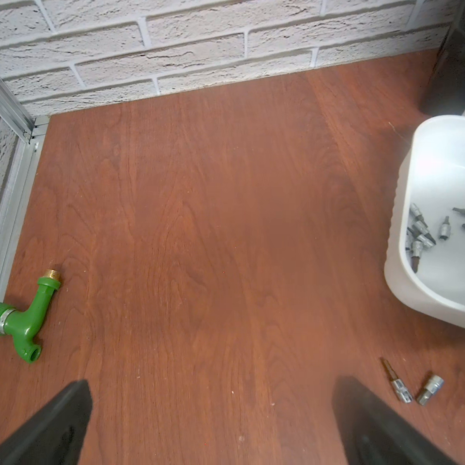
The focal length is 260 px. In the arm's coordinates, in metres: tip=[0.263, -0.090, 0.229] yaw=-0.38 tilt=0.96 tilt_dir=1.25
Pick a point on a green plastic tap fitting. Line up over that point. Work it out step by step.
Green plastic tap fitting: pixel (25, 318)
Going straight down, the gripper lands at: (234, 385)
Error right in the picture ≈ -0.256 m
Error up in the picture ≈ 0.072 m
Picture right, in the arm's axes = (cos(yaw), sin(yaw)) = (cos(-0.38), sin(-0.38)) = (0.929, -0.371)
Picture up, in the arm's axes = (-sin(yaw), cos(yaw)) = (0.371, 0.929)
Move = error right · picture right + error up · picture up = -0.256 · (0.929, -0.371) + 0.072 · (0.371, 0.929) = (-0.211, 0.162) m
Goal = tip + move = (0.263, -0.090) + (-0.211, 0.162) = (0.052, 0.072) m
Length of the move = √((-0.211)² + 0.162²) = 0.266 m
Lined up before moving (within 0.02 m)? 0.266 ≥ 0.02, so no
